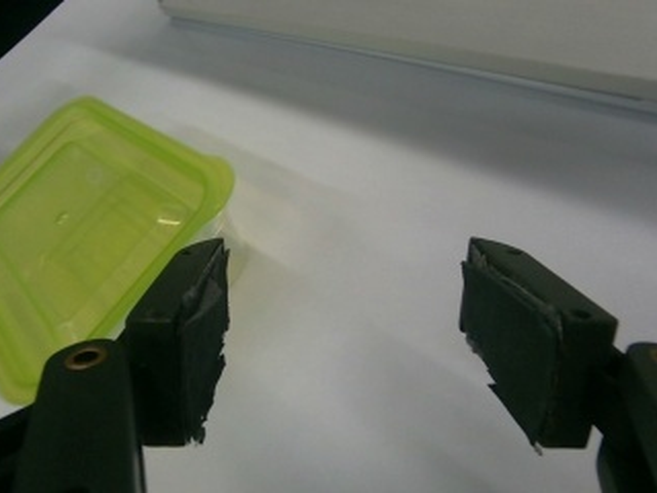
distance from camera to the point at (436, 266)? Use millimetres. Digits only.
172
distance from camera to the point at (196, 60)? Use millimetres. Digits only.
307
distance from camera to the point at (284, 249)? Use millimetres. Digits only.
201
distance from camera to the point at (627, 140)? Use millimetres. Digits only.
171
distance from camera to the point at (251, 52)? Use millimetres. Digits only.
288
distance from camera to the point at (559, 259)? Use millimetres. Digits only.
158
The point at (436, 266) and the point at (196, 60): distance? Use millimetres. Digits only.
234
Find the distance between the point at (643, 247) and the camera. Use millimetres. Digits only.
151
